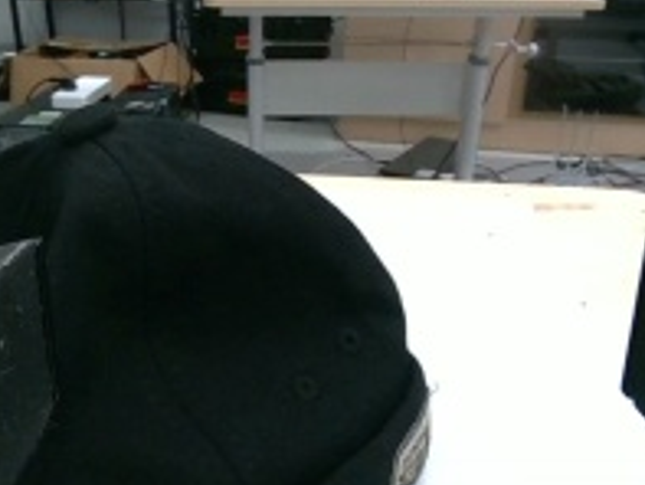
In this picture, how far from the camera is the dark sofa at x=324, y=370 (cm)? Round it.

dark sofa not found

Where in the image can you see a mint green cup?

not in view

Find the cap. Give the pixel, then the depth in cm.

x=211, y=362, 18cm

